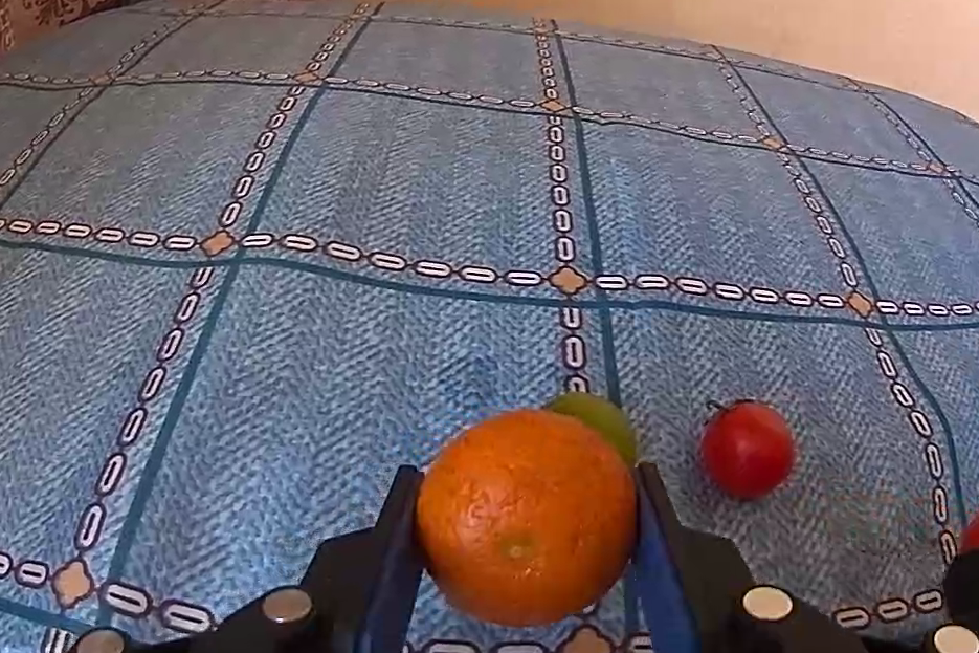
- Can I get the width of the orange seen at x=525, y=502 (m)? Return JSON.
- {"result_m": 0.037}
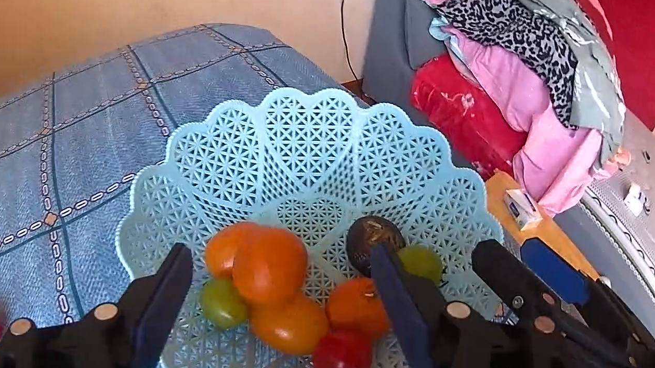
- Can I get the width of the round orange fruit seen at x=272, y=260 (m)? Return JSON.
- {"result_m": 0.036}
